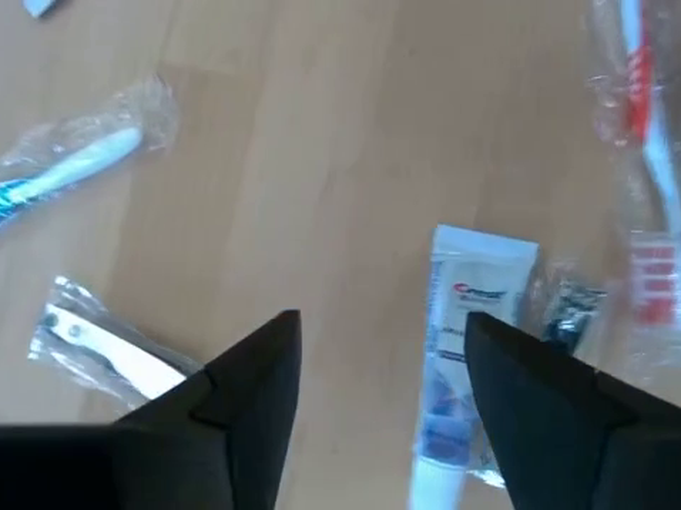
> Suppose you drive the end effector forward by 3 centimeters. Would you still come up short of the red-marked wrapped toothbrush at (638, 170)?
yes
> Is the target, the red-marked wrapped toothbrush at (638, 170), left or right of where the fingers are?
right
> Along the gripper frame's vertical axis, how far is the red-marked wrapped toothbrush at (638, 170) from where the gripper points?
up 2.6 centimeters
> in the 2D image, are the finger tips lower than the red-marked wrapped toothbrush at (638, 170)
yes
